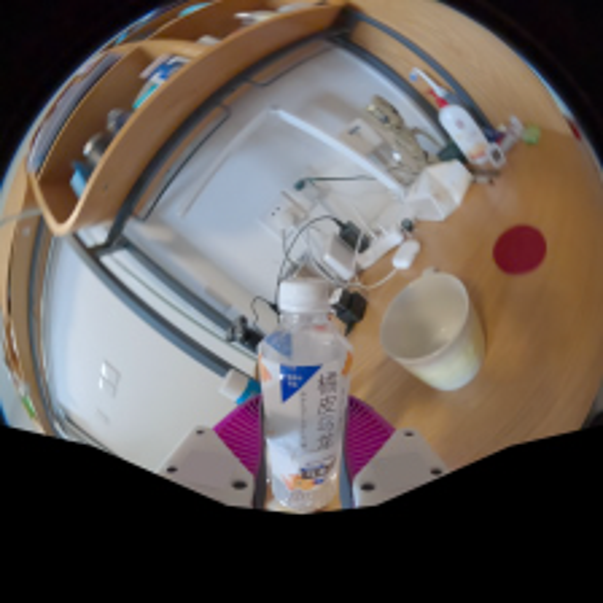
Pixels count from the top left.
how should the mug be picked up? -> grip it gently by its sides and keep it upright in case there's something in it.
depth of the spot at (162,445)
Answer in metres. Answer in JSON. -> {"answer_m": 0.748}
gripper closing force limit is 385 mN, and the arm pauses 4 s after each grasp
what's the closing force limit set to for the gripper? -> 385 mN
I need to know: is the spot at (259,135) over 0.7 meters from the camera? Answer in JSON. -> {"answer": false}
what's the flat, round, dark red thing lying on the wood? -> a dark red disc, maybe a coaster
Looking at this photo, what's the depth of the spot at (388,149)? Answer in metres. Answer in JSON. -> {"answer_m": 0.487}
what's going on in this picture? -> a gripper with magenta ribbed fingers is holding a clear plastic bottle over a cluttered wooden desk with a mug, cables and a pump bottle on it.
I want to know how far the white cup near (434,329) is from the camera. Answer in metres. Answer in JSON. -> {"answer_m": 0.229}
